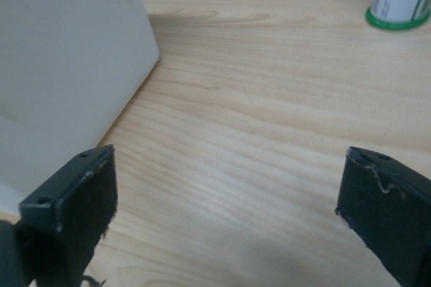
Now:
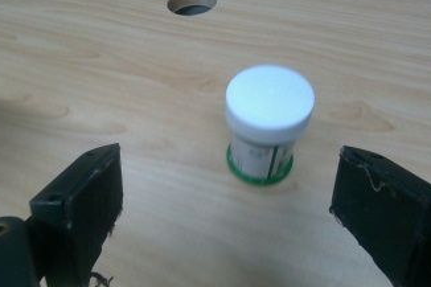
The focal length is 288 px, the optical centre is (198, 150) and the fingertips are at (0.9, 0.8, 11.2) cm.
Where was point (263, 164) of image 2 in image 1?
[411, 1]
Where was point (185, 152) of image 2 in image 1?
[326, 21]
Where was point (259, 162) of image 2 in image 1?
out of view
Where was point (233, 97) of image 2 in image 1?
out of view
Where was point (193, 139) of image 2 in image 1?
[331, 14]
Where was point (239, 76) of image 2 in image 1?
out of view
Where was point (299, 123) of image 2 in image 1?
out of view
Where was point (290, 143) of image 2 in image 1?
out of view
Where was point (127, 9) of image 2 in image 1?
out of view
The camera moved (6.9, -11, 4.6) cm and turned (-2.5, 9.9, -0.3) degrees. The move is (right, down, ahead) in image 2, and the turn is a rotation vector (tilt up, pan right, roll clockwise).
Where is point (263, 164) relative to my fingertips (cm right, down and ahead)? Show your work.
Match in image 1: (411, 1)
Lens distortion: small
With the camera's turn undone = (411, 1) rotated by (2.5, -9.9, 0.3) degrees = (346, 2)
Shift in y = 2 - 164 = -162 px
Pixels from centre = 2 - 150 = -148 px
Depth = (focal length * move down - pixels from centre * move ahead) / shift = (288 * (-11) - (-148) * 4.6) / (-162) = (-3168 - (-680.8)) / (-162) = -2487.2 / (-162) = 15.4 cm
Right of the camera = (x - centre x) * depth / focal length = (263 - 198) * 15.4 / 288 = 3.5 cm
Down from the camera = (y - centre y) * depth / focal length = (164 - 150) * 15.4 / 288 = 0.7 cm
From the fingertips = (right, down, depth) - fingertips = (3.5, 0.7, 15.4) - (0.9, 0.8, 11.2) = (2.6, -0.1, 4.2) cm
Between the fingers? no
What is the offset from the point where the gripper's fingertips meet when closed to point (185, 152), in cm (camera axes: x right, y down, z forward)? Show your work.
Match in image 1: (326, 21)
Lens distortion: small
With the camera's turn undone = (326, 21) rotated by (2.5, -9.9, 0.3) degrees = (273, 14)
Shift in y = 14 - 152 = -138 px
Pixels from centre = 14 - 150 = -136 px
Depth = (focal length * move down - pixels from centre * move ahead) / shift = (288 * (-11) - (-136) * 4.6) / (-138) = (-3168 - (-625.6)) / (-138) = -2542.4 / (-138) = 18.4 cm
Right of the camera = (x - centre x) * depth / focal length = (185 - 198) * 18.4 / 288 = -0.8 cm
Down from the camera = (y - centre y) * depth / focal length = (152 - 150) * 18.4 / 288 = 0.1 cm
From the fingertips = (right, down, depth) - fingertips = (-0.8, 0.1, 18.4) - (0.9, 0.8, 11.2) = (-1.7, -0.7, 7.2) cm
Between the fingers? no
